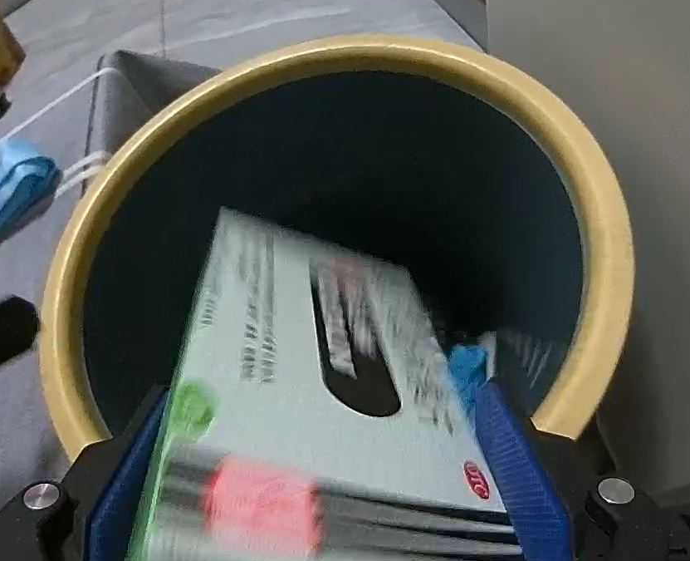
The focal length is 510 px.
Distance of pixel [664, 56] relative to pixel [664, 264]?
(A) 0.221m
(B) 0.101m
(B) 0.101m
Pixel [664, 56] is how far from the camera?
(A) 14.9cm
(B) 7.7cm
(A) 14.9cm
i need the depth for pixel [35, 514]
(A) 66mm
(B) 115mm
(A) 66mm
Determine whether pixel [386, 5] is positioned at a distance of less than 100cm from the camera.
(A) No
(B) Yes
(B) Yes
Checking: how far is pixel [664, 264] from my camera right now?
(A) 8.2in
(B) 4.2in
(A) 8.2in
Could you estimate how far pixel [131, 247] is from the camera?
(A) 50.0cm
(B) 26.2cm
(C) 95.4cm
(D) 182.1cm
(B) 26.2cm
